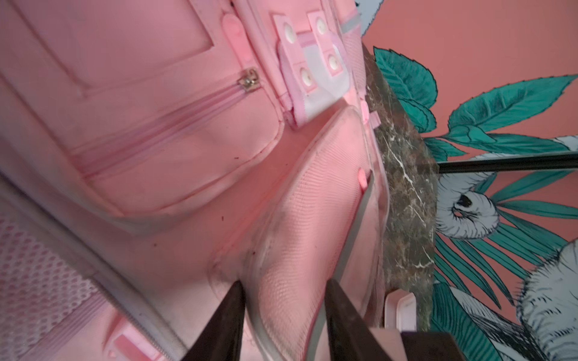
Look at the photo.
**Would the zip near <123, 147> need a longer hook than the white snap button near <290, 33> to pull it in to the camera?**
No.

**Looking at a see-through print of this image from the printed side, is the zip near <123, 147> to the right or left of the white snap button near <290, 33>?**
Left.

**Would at least one of these be false in the camera view: 'the zip near <123, 147> is right of the gripper', 'the gripper is left of the zip near <123, 147>'?**
Yes.

**To push the backpack near <191, 166> off the farther of the photo's left and right edges, which side of it do I poke, right or left?**
Left.

